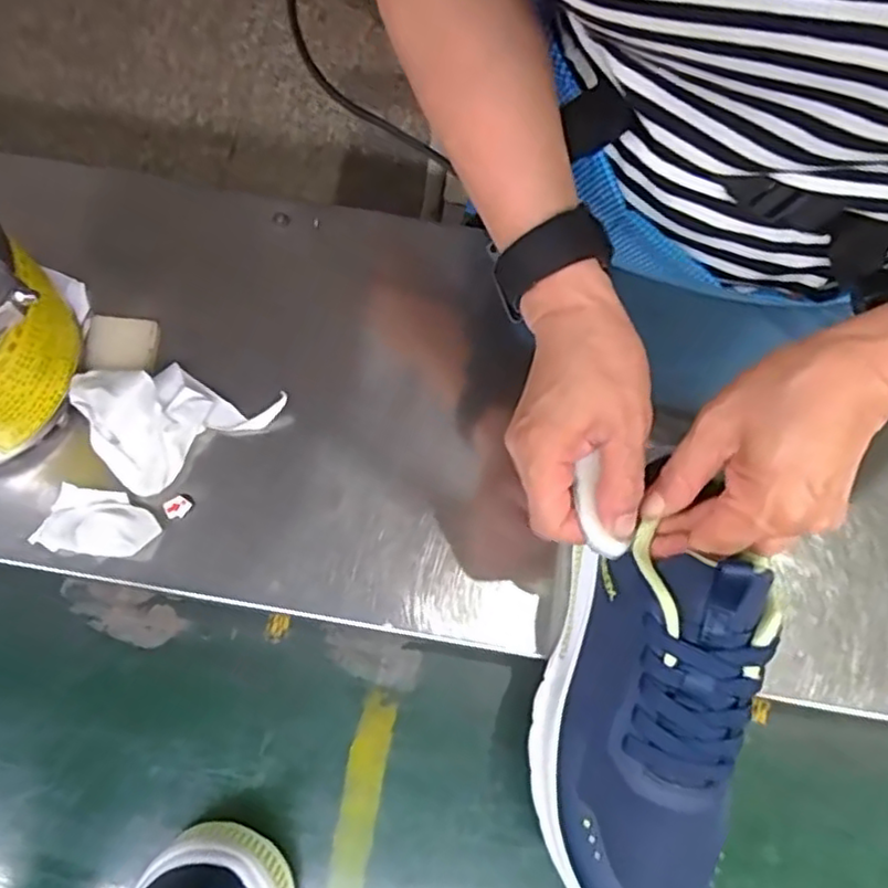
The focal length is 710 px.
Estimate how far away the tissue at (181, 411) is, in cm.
41.6
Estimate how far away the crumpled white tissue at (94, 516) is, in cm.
39.8
